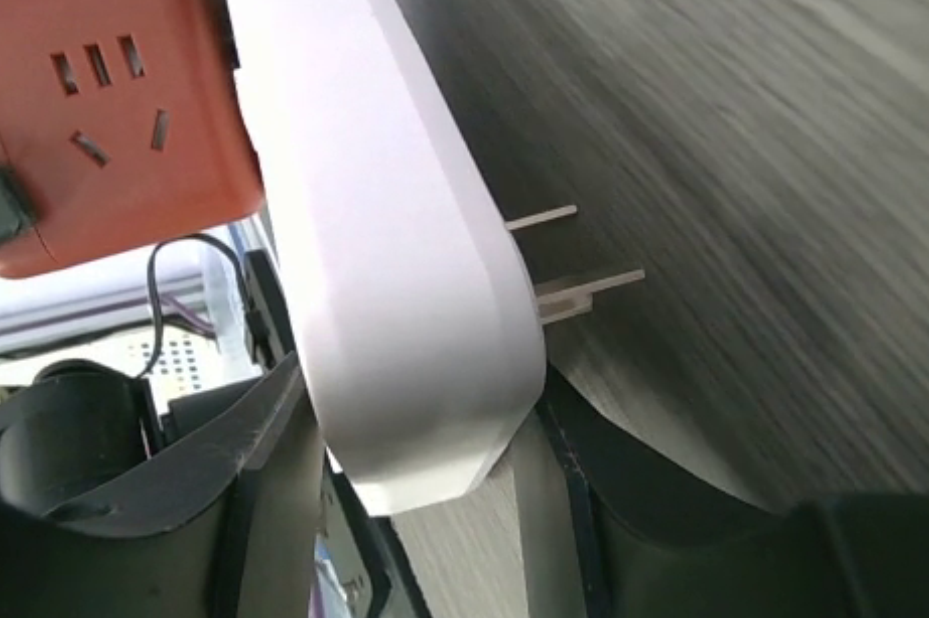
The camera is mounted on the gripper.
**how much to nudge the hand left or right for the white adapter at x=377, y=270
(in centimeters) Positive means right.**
-0.5

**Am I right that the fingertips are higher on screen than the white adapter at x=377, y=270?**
no

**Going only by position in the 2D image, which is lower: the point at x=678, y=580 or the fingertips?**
the point at x=678, y=580

